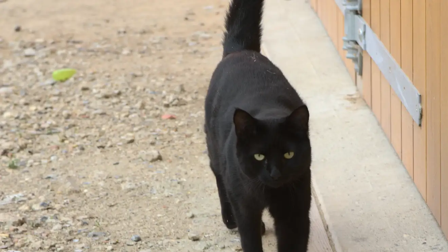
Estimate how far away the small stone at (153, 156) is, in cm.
450.8
